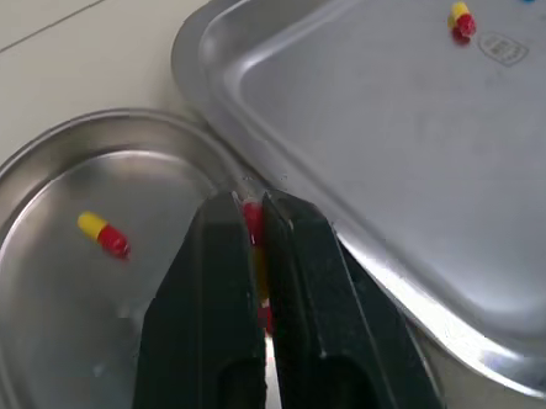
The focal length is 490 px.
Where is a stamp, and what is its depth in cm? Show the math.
Location: (503, 49)
Edges: (477, 39), (522, 58)
Size in the image = √((522 - 477)² + (58 - 39)²) = 49 px
Actual size ≈ 2.3 cm
Depth = focal length × actual size / size in the image = 490 × 2.3 / 49 = 23.0 cm
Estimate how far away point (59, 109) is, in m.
0.233
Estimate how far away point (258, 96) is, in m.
0.230
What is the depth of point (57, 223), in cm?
19.0
